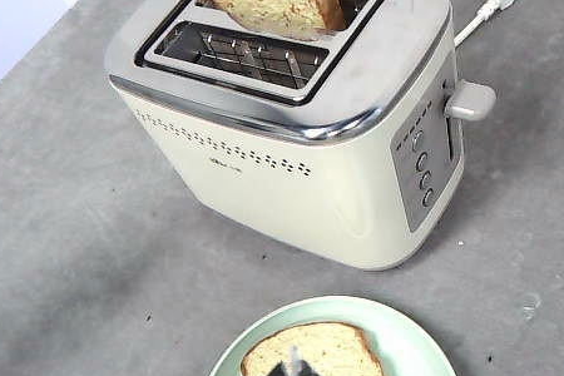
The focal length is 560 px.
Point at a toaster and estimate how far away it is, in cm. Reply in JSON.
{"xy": [321, 143], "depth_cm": 33.5}
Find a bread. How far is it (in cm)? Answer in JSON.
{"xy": [292, 3], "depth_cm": 39.2}
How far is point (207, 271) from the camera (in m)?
0.54
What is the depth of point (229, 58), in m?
0.43
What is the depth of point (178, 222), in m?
0.58
